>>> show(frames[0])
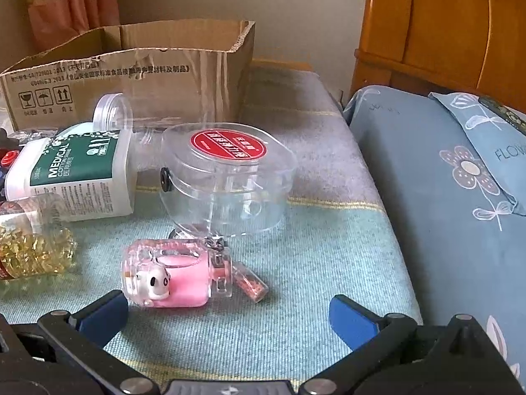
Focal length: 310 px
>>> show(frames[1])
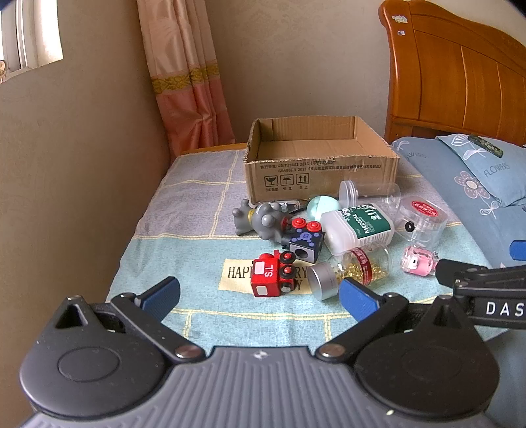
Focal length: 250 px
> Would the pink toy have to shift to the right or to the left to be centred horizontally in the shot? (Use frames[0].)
right
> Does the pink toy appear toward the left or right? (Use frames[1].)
right
